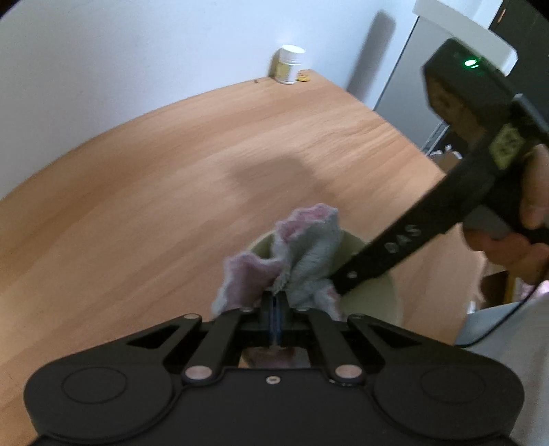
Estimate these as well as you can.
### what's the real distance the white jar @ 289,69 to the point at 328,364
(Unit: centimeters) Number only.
46.3

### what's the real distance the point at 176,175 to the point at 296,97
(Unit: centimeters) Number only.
25.9

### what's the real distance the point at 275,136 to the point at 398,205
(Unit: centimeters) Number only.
18.9

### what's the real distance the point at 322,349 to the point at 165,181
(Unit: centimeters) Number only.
25.2

